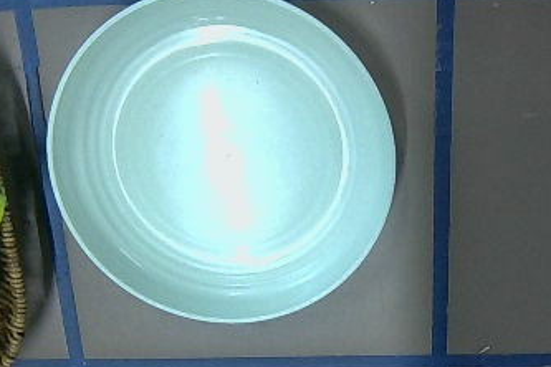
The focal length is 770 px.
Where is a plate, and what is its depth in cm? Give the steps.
Position in the image: (222, 157)
Edges: (48, 154), (394, 154)
Size in pixels = 394 - 48 = 346 px
True size: about 19.5 cm
Distance = focal length * true size / size in pixels = 770 * 19.5 / 346 = 43.4 cm
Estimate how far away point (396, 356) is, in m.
0.504
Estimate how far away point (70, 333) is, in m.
0.503
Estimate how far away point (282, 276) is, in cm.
46.9
